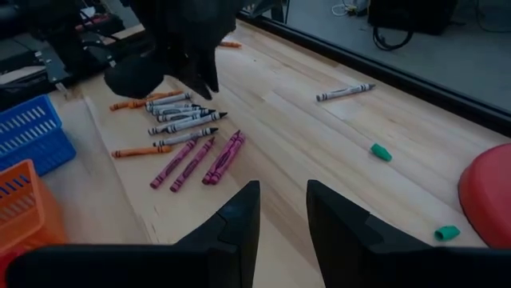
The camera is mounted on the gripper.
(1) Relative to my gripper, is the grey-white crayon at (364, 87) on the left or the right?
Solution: right
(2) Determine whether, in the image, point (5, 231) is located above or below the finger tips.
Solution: below
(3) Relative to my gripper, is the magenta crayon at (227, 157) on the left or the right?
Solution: left
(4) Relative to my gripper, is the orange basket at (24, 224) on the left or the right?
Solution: left
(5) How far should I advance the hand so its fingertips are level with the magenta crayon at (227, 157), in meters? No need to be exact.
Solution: about 0.20 m
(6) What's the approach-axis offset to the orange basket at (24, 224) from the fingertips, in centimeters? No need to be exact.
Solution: about 15 cm
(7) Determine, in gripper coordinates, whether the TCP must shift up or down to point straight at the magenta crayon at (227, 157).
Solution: down
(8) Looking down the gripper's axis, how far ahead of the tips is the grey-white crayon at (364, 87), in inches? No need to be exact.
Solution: about 12 in
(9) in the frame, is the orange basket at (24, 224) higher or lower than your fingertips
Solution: lower
